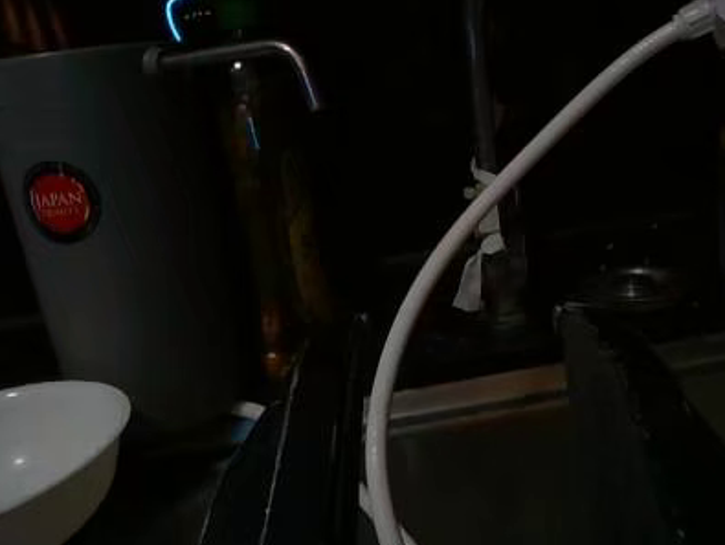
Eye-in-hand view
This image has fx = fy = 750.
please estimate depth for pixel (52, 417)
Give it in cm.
45.2 cm
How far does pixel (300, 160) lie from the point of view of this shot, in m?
0.514 m
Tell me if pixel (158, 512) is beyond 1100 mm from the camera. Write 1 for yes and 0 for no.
0
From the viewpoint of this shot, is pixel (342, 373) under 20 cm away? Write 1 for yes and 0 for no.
1
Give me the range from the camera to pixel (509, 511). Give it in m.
0.502 m
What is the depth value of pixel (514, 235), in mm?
499 mm
